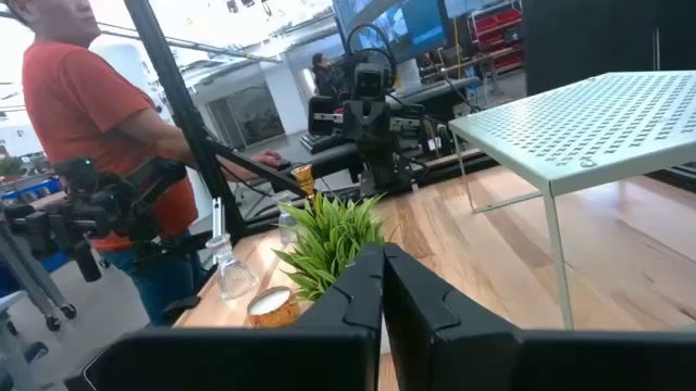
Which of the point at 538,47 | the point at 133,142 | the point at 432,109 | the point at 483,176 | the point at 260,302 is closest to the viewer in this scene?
the point at 260,302

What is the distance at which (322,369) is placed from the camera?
35mm

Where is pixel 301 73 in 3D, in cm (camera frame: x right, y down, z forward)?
(-57.5, -154.2, 440.1)

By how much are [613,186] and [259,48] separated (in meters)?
4.362

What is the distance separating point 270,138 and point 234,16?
1.450 metres

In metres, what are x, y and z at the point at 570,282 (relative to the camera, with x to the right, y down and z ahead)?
(0.226, 0.088, 0.354)

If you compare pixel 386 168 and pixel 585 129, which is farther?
pixel 386 168

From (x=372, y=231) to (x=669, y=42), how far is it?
14.462ft

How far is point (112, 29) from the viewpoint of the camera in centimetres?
294.2

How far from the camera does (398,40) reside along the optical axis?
106.7 centimetres

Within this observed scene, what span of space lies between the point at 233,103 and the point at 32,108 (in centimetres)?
372.3

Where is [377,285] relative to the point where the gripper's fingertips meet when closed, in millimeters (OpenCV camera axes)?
(-4, 0, -34)

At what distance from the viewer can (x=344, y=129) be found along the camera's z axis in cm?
57.4

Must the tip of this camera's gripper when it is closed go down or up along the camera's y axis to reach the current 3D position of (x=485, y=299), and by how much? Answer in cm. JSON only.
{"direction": "down", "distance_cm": 9.1}

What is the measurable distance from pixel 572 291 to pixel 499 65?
511.8 cm

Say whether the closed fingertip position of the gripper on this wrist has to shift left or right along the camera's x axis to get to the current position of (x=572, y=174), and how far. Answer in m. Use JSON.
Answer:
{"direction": "right", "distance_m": 0.135}

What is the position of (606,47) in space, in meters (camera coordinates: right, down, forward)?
(2.638, -1.522, 3.554)

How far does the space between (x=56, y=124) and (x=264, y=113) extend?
12.284ft

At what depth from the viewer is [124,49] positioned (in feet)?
10.898

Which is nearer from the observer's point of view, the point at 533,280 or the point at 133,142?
the point at 533,280

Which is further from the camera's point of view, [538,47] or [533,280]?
[538,47]

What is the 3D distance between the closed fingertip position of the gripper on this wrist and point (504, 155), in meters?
0.238

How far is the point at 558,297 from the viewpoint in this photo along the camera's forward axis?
0.342 meters

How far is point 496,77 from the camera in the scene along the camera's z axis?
477.1cm

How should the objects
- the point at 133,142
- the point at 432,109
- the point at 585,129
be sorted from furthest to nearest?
1. the point at 432,109
2. the point at 133,142
3. the point at 585,129

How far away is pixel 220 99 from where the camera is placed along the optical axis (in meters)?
4.265

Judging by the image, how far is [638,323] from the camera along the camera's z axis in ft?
0.941
